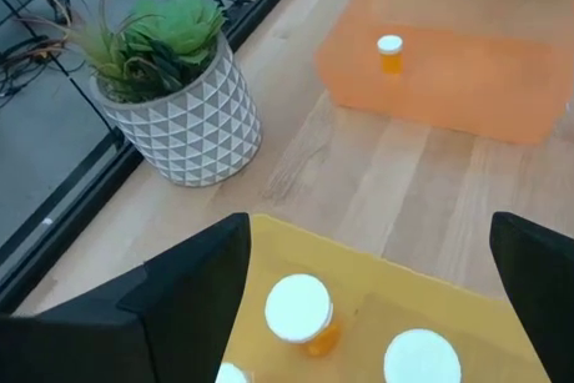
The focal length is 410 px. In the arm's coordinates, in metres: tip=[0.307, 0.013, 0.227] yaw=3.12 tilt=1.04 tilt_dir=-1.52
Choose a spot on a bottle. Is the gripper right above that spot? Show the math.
Bottle: pixel (298, 310)
Where the gripper would land: (386, 372)
Offset right in the picture ≈ -0.055 m
Offset up in the picture ≈ 0.039 m
Picture right, in the arm's axes = (cos(yaw), sin(yaw)) = (cos(3.12), sin(3.12)) = (-1.000, 0.022)
Picture up, in the arm's axes = (-sin(yaw), cos(yaw)) = (-0.022, -1.000)
Move = offset right · picture right + offset up · picture up = -0.055 · (-1.000, 0.022) + 0.039 · (-0.022, -1.000) = (0.054, -0.040) m
Goal = tip + move = (0.307, 0.013) + (0.054, -0.040) = (0.361, -0.027) m
Distance to move = √(0.054² + (-0.040)²) = 0.067 m
Lined up (within 0.02 m)? 0.067 ≥ 0.02, so no
